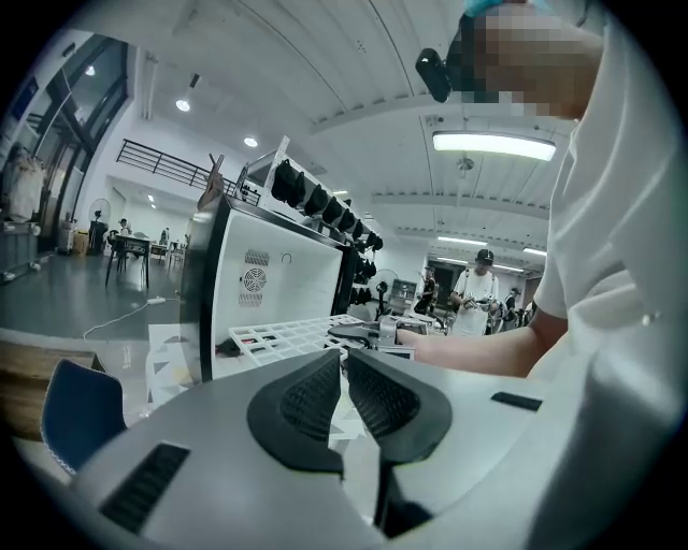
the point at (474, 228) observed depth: 129.2 in
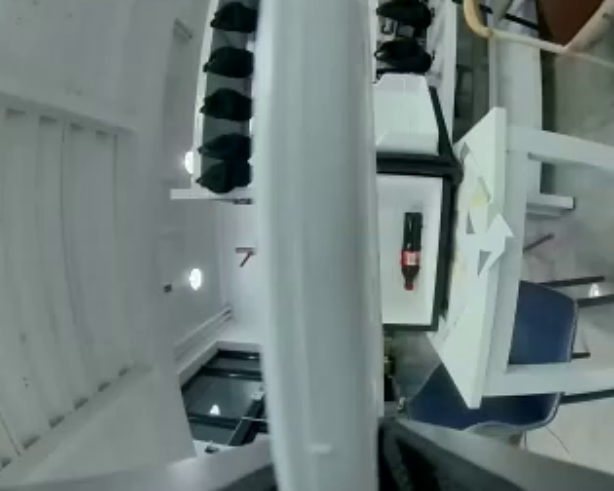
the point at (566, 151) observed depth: 16.3 in
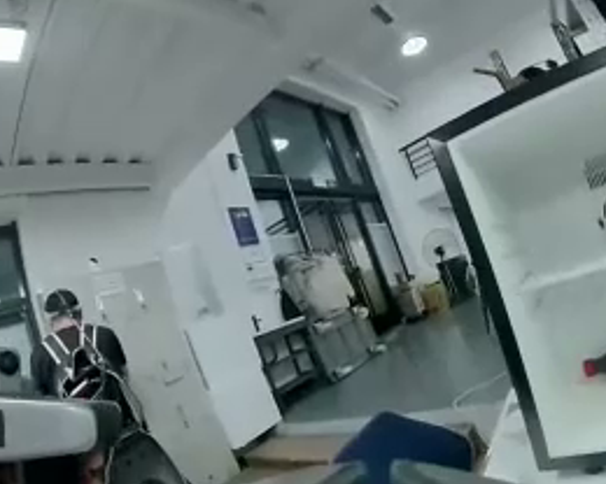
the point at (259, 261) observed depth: 143.9 in
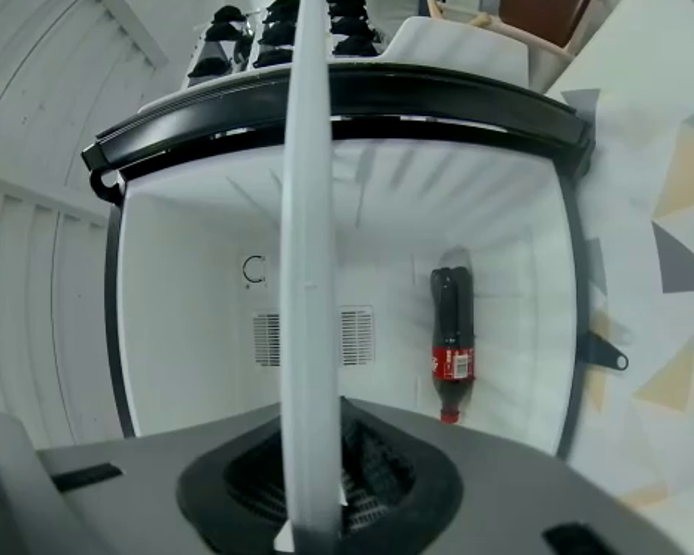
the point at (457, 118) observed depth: 5.7 in
